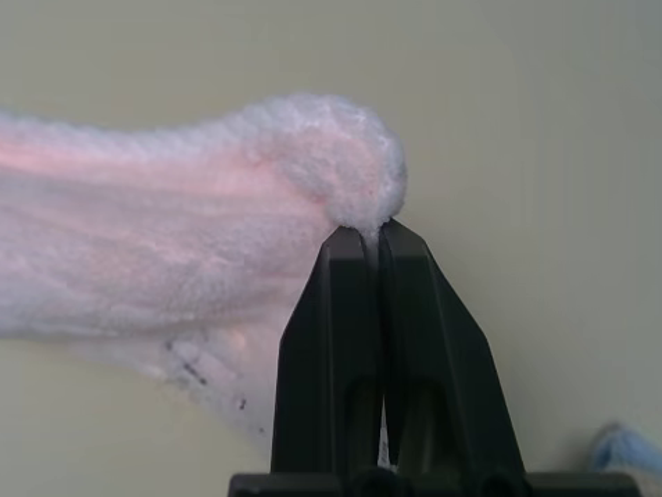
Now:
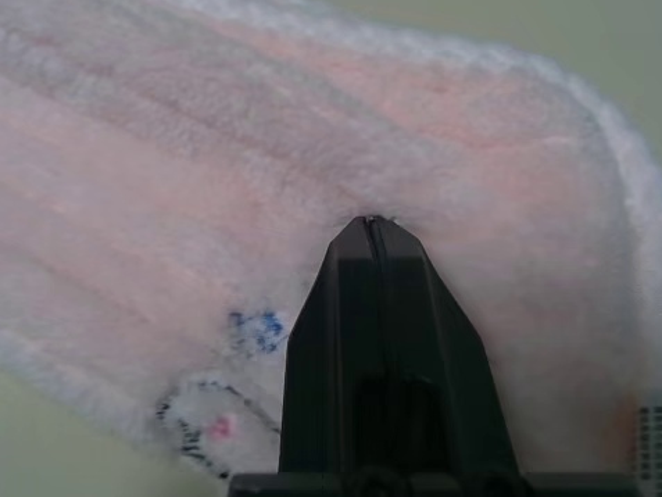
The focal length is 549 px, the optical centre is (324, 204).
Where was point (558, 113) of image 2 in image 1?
hidden
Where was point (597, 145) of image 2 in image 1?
hidden
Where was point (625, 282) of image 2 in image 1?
hidden
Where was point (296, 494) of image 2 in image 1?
on the gripper
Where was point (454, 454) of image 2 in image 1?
on the gripper
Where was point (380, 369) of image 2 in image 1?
on the gripper
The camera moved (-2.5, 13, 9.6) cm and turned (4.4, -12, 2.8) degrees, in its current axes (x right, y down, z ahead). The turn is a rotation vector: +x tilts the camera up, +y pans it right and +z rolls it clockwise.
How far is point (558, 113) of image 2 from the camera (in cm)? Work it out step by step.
In image 1: hidden, so can't triangulate
Estimated depth ≈ 18.2 cm
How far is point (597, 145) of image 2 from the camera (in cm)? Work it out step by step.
In image 1: hidden, so can't triangulate
Estimated depth ≈ 17.9 cm
